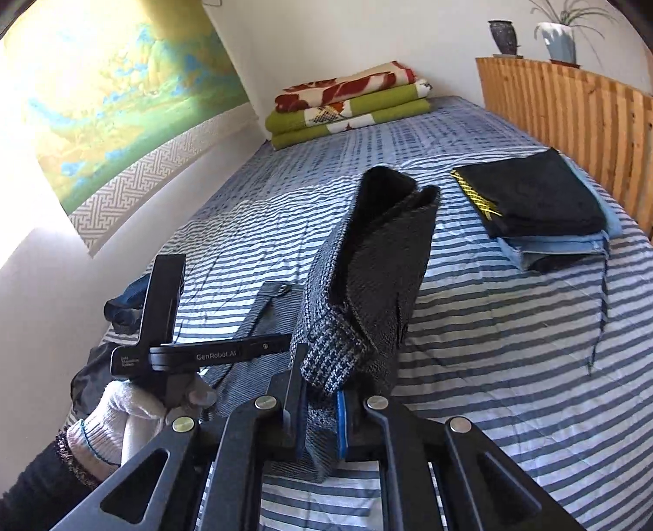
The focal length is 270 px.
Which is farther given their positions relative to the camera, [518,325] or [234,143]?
[234,143]

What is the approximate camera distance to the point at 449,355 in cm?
26.3

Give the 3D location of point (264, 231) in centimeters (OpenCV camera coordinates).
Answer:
(-15.4, -8.7, 65.7)

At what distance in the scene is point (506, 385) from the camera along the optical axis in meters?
0.212

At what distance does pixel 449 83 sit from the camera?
4.155 feet

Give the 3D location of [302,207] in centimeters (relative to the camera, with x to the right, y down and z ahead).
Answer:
(-5.9, -14.7, 67.0)

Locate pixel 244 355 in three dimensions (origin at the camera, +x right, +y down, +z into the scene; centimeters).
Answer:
(-6.2, 6.8, 18.8)

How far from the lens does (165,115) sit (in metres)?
0.860

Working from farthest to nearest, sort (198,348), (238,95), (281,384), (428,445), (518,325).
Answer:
(238,95)
(518,325)
(198,348)
(281,384)
(428,445)

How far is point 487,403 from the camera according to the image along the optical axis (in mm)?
209

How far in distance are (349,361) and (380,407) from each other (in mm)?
22

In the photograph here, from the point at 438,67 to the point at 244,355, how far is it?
1.816 meters

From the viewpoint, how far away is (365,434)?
0.065 metres

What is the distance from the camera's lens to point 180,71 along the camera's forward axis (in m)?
0.919

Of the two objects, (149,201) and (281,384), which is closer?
(281,384)

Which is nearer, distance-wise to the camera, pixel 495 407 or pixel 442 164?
pixel 495 407

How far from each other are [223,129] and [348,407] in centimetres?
152.6

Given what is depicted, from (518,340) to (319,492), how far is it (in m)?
0.259

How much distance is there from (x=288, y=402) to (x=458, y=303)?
0.949 feet

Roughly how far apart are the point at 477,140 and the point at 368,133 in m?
0.518

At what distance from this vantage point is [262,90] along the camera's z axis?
148.1 cm

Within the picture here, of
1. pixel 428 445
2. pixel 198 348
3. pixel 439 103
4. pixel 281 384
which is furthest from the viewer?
pixel 439 103

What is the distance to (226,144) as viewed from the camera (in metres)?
1.307
